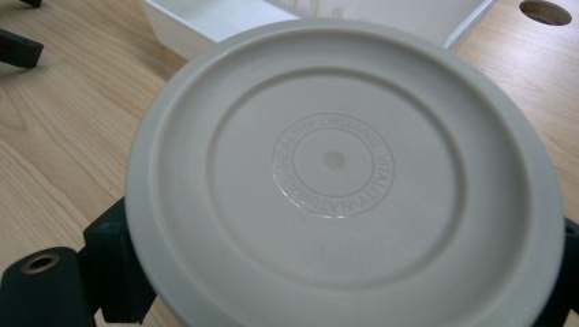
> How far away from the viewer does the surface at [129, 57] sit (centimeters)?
25.0
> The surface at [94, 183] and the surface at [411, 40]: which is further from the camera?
surface at [94, 183]
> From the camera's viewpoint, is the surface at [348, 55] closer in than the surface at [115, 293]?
no
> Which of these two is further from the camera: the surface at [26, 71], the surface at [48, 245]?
surface at [26, 71]
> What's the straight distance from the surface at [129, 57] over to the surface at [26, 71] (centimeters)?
7.9
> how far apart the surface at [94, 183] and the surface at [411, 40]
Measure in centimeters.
19.1
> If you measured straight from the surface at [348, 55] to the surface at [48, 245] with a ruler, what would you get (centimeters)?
18.4
